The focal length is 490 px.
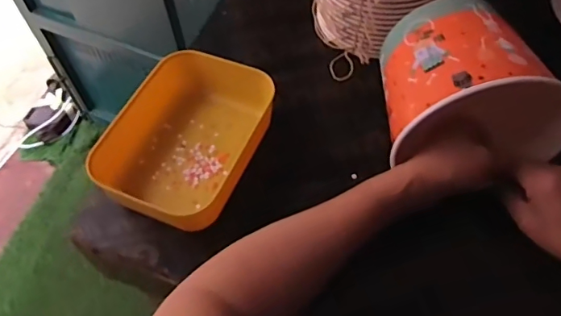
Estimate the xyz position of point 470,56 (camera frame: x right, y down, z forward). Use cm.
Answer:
(16.1, -8.7, 42.0)

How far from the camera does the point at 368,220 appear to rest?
1.403ft

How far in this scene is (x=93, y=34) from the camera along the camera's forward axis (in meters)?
1.210

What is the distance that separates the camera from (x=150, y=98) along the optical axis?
54.6cm

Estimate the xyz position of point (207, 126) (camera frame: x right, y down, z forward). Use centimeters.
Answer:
(-8.4, -3.6, 56.6)

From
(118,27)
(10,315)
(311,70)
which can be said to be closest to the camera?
(311,70)

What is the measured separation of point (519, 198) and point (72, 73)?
137.8cm

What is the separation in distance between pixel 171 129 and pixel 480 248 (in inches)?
15.01

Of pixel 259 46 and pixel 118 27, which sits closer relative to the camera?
pixel 259 46

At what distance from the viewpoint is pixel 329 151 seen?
549 mm

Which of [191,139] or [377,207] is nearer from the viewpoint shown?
[377,207]

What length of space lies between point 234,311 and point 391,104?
0.789 ft

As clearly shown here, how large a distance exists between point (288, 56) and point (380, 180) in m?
0.262

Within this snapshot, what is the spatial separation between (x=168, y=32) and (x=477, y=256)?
0.770m

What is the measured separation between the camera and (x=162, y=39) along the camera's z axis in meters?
1.080

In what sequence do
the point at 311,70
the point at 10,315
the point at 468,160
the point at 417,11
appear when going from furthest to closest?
the point at 10,315
the point at 311,70
the point at 417,11
the point at 468,160

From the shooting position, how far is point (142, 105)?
540 millimetres

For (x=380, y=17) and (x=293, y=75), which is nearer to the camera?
(x=380, y=17)

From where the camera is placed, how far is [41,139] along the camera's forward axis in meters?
1.580

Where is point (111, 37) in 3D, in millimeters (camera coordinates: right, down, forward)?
(-402, -287, 1176)

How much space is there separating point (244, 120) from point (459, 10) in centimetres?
24.7

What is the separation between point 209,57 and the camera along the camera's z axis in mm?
564

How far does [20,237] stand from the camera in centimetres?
139.5
